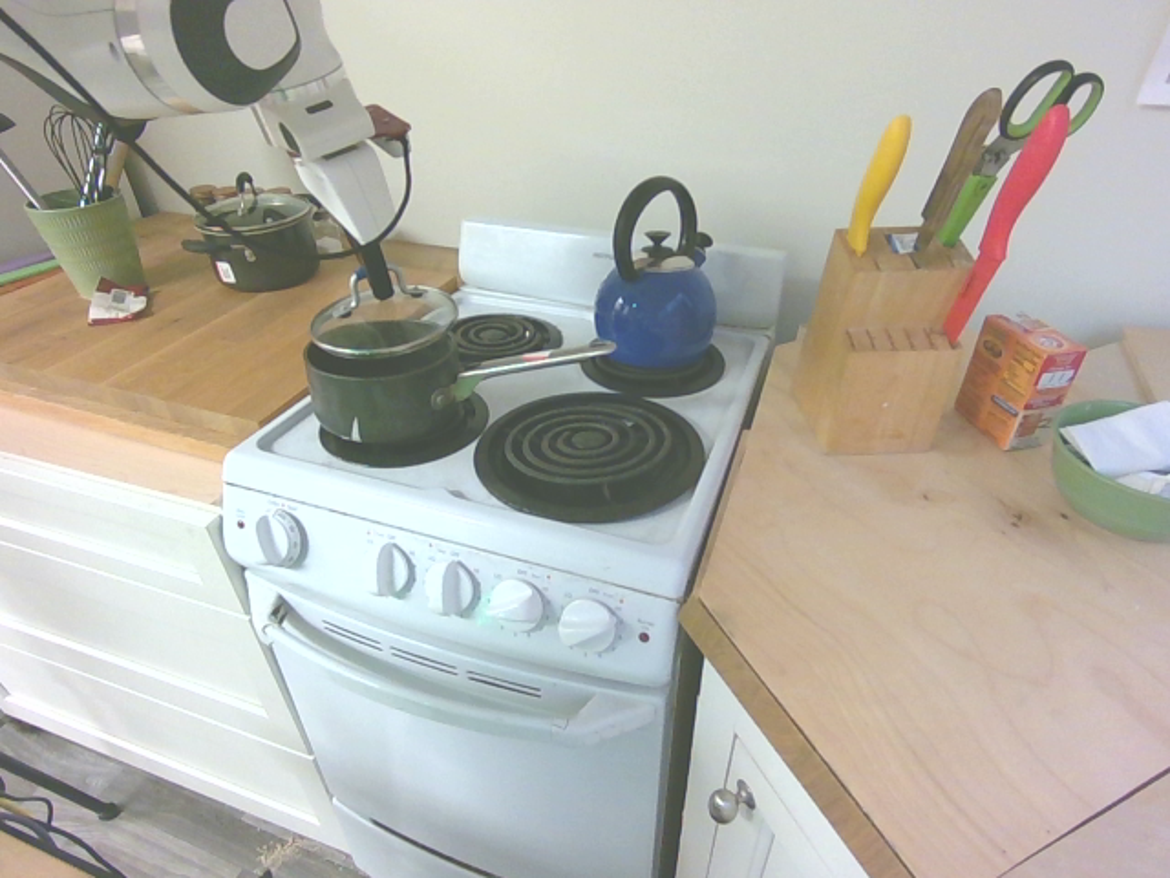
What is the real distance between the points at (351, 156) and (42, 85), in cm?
21.2
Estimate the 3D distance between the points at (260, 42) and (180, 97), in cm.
6.9
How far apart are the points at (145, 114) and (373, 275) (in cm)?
23.2
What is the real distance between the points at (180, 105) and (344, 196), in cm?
12.5
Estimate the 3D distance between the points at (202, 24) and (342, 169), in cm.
13.4
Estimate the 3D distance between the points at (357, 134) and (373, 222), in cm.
6.9
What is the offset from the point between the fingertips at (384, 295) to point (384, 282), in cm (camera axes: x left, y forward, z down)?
-0.5, -1.8, -0.9
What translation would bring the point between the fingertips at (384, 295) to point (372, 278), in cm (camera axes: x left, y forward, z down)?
0.5, -2.9, -1.1
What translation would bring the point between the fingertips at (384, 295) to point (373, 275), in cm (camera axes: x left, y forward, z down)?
0.2, -3.1, -1.4
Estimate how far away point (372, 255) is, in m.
0.699
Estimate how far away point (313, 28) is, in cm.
56.3
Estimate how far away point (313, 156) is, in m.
0.563
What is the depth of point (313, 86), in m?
0.574
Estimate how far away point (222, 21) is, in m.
0.467
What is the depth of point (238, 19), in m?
0.478
